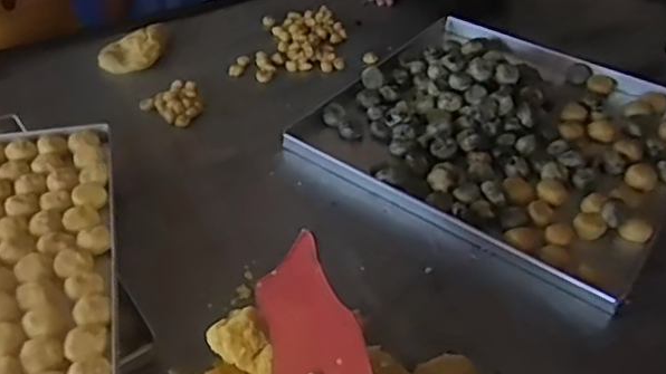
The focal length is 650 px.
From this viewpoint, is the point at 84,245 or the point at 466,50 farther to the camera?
the point at 466,50

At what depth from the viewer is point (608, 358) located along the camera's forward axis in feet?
2.35

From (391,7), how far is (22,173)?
2.726 feet

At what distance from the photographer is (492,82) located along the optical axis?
102.0 centimetres

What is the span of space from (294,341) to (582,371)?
1.036ft

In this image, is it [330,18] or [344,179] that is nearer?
[344,179]

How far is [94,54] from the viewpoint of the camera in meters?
1.13

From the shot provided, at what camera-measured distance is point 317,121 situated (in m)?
1.01

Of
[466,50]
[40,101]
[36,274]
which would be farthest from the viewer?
[466,50]

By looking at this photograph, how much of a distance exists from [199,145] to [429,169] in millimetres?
344

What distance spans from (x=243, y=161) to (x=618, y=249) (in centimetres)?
51.8

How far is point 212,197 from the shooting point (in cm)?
90.8

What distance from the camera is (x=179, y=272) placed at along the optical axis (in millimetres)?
797

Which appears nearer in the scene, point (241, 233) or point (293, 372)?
point (293, 372)

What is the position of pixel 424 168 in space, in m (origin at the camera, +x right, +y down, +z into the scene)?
(0.130, -0.027, 0.941)

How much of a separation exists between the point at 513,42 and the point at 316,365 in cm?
82.5

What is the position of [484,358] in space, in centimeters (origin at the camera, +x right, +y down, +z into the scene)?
(16.0, 18.2, 70.7)

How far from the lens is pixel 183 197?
0.91 meters

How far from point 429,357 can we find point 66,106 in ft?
2.30

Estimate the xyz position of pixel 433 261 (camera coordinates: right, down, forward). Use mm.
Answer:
(124, 93, 820)

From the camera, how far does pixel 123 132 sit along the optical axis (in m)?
1.01

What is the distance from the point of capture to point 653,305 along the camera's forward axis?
0.78m

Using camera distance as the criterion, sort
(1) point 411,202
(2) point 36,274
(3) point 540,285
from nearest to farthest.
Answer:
1. (2) point 36,274
2. (3) point 540,285
3. (1) point 411,202
